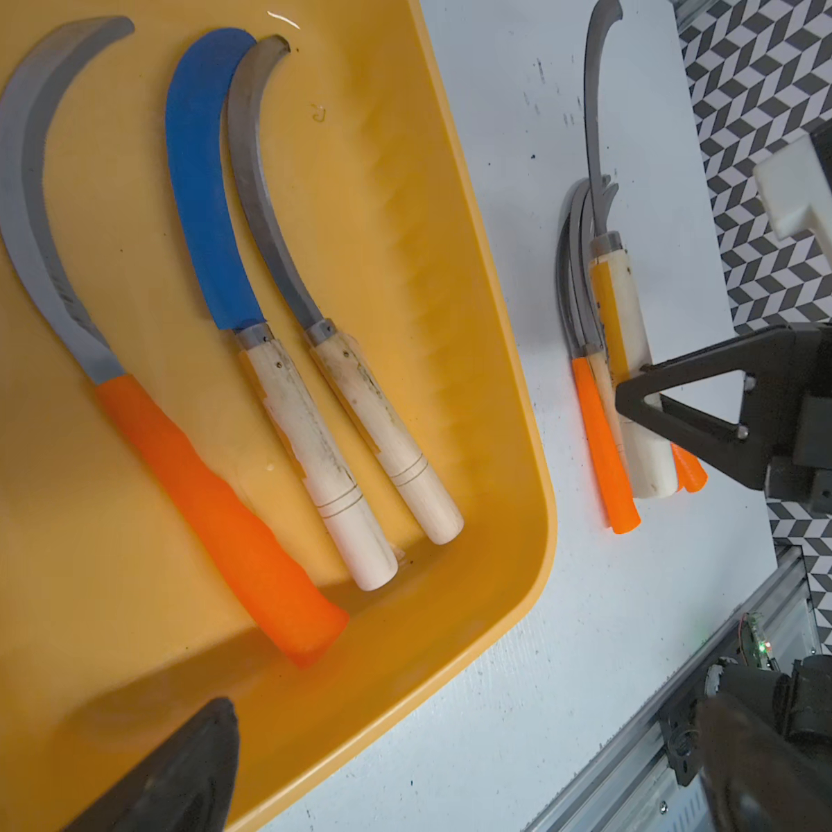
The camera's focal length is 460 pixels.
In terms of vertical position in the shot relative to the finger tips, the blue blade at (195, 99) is further up.
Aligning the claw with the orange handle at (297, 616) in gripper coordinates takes 6 centimetres to the left and 8 centimetres down.
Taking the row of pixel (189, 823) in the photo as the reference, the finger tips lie above it.
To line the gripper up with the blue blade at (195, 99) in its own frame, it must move 12 centimetres up.
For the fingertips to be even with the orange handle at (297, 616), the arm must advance 9 centimetres.
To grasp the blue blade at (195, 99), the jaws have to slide left.
